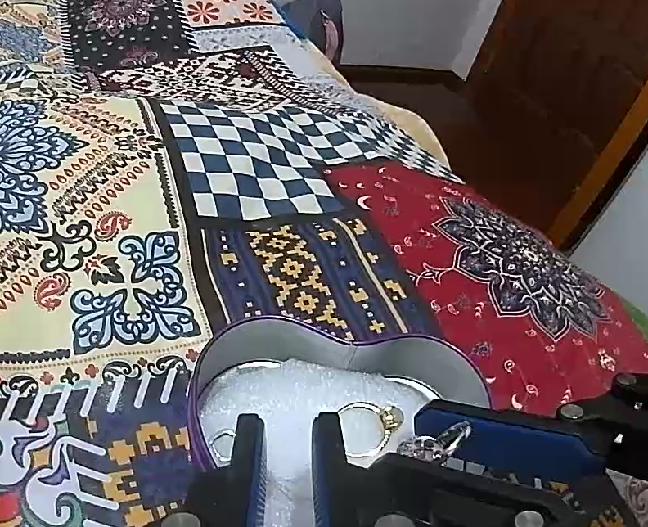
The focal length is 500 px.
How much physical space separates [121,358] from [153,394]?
0.060 feet

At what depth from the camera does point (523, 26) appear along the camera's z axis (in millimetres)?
1732

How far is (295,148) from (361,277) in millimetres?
115

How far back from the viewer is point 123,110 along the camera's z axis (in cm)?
26.0

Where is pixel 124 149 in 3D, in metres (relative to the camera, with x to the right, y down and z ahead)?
(-0.099, -0.059, 0.234)

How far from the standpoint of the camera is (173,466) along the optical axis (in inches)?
6.14

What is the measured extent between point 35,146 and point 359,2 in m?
1.627

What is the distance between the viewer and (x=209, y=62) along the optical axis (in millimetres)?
519

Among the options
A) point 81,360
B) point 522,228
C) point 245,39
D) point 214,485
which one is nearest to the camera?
point 214,485

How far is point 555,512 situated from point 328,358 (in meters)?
0.096

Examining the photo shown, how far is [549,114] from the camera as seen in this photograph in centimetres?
174.2

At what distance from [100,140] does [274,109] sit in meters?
0.145

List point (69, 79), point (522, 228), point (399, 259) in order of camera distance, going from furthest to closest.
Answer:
point (69, 79) > point (522, 228) > point (399, 259)

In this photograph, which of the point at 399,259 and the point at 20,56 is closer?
the point at 399,259

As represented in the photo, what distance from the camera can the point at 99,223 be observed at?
0.665ft

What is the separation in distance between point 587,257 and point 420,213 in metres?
1.078

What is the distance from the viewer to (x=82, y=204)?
0.669 feet

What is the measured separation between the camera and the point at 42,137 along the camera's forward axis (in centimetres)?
21.9

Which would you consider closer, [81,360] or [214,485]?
[214,485]

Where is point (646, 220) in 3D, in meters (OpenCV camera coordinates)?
(0.750, -0.113, 0.994)

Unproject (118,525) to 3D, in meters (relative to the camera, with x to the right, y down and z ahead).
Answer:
(-0.065, 0.083, 0.134)

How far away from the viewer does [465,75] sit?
2058 millimetres

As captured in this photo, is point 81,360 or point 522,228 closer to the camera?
point 81,360
